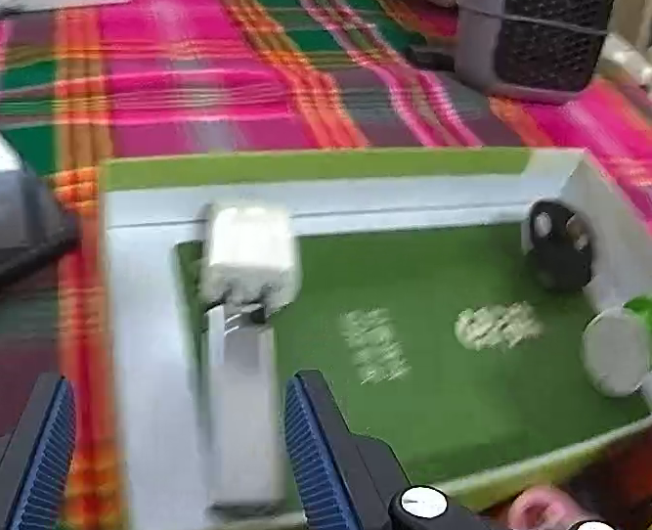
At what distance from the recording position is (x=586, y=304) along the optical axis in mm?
265

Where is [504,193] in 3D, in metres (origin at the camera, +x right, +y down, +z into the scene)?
(0.091, -0.034, 0.293)

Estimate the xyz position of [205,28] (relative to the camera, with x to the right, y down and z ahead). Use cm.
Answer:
(-7.8, -16.3, 38.8)

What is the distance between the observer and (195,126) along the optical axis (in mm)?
298

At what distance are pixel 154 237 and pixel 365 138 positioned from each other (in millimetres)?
139

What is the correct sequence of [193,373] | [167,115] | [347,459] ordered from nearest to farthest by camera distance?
1. [347,459]
2. [193,373]
3. [167,115]

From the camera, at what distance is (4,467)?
0.08m

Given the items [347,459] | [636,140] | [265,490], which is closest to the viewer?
[347,459]

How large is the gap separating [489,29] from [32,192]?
0.28m

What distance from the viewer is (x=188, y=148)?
285 mm

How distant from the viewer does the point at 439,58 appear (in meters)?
0.41

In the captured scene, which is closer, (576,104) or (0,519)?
(0,519)

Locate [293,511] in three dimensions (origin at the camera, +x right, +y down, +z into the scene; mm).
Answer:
(-7, 74, 171)

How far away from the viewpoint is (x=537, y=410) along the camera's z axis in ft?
0.72

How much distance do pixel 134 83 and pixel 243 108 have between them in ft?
0.21

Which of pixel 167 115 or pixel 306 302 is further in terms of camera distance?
pixel 167 115

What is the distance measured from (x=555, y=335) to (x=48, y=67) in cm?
30.6

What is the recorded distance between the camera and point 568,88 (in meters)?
0.39

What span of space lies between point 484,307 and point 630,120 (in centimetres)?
28.9

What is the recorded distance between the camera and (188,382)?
195mm

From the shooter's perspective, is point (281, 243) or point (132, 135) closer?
point (281, 243)

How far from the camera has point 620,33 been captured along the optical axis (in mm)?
691

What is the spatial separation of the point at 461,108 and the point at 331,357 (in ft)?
0.71
